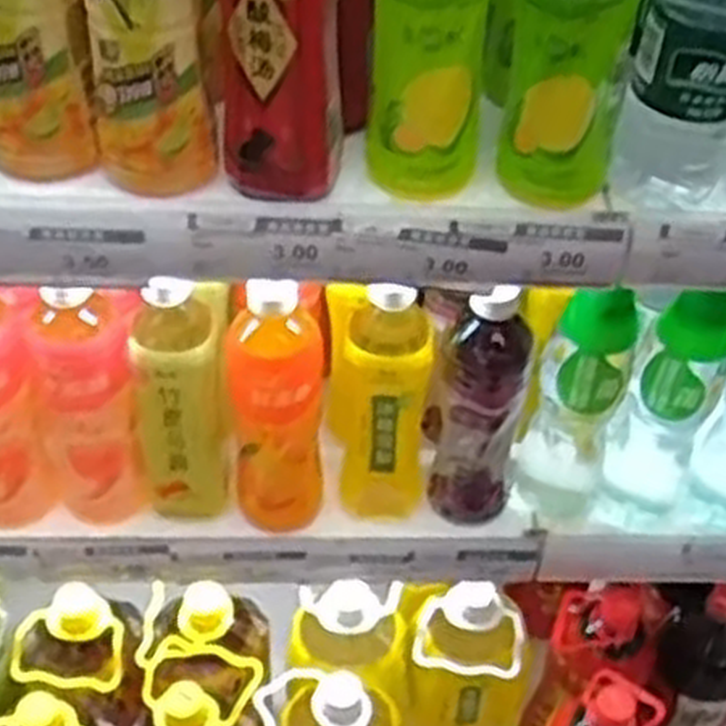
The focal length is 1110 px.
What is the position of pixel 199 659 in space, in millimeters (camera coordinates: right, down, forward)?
(-133, 242, 911)

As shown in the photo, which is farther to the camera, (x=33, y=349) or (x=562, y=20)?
(x=33, y=349)

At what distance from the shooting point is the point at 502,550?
84.4 centimetres

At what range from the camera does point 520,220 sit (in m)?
0.63

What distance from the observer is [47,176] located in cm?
63.8

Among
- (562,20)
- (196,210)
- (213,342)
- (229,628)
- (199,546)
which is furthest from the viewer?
(229,628)

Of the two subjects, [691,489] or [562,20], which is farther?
[691,489]

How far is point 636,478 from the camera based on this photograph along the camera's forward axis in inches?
37.17

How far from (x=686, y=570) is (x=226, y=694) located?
0.39m

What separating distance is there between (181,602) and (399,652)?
0.19 metres

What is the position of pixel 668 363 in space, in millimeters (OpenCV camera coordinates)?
(207, 1, 739)

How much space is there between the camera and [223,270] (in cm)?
63.8

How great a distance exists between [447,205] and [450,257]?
3.0 cm

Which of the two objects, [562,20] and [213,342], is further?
[213,342]

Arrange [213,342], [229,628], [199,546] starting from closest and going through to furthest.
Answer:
[213,342] → [199,546] → [229,628]

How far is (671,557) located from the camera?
857mm

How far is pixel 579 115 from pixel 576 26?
0.06 metres

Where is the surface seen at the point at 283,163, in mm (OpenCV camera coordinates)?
(-43, -109, 610)

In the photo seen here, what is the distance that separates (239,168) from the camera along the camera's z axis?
0.62 metres

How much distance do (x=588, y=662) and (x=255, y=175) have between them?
530 millimetres

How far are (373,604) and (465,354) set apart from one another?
0.913 ft

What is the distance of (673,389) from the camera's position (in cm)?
74.6

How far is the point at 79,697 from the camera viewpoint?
90.3 centimetres
